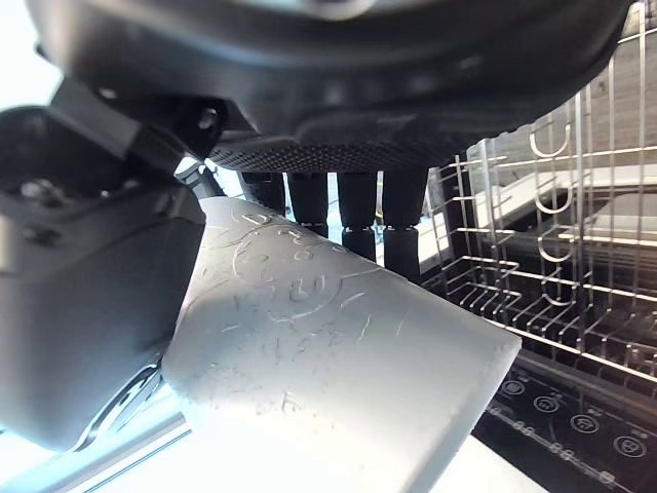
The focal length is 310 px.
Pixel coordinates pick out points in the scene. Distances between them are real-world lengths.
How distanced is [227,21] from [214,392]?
0.253ft

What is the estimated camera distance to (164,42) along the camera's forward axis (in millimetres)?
42

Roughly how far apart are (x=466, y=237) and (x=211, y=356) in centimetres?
51.7

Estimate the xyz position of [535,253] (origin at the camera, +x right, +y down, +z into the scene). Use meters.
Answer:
(0.314, -0.006, 0.466)

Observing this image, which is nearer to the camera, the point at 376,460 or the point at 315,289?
the point at 376,460

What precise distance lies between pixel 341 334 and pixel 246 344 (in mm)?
26

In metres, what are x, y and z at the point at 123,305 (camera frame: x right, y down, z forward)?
(-0.044, 0.011, 0.068)

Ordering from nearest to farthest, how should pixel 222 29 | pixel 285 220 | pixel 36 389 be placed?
pixel 222 29 → pixel 36 389 → pixel 285 220

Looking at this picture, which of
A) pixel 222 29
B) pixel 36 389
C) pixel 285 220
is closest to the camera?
pixel 222 29

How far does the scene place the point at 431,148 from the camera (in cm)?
6.5

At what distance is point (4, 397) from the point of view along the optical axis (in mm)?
64

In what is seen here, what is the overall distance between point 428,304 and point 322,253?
3.5 centimetres

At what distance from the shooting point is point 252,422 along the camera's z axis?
2.93 inches

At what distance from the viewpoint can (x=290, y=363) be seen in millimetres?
80

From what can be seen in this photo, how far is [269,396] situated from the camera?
3.00 inches

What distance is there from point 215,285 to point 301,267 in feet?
0.088

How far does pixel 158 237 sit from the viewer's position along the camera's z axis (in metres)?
0.068

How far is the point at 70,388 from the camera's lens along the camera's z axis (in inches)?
2.68

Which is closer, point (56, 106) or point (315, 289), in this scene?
point (56, 106)

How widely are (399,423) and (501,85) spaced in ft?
0.226

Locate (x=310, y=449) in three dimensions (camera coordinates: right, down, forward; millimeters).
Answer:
(-4, 44, 70)

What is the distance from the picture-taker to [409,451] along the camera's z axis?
0.220ft
